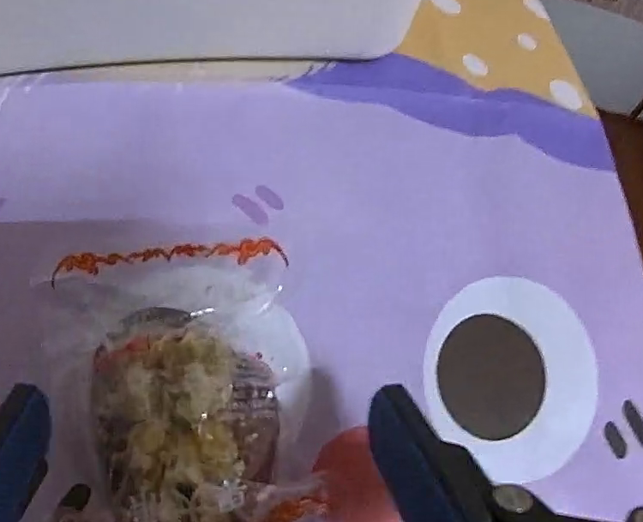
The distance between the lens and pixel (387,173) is 179 mm.
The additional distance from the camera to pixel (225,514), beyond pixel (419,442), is 20 mm.
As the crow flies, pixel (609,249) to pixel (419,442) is 140 mm.
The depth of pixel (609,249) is 185 mm.
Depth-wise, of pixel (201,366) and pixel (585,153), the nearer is pixel (201,366).
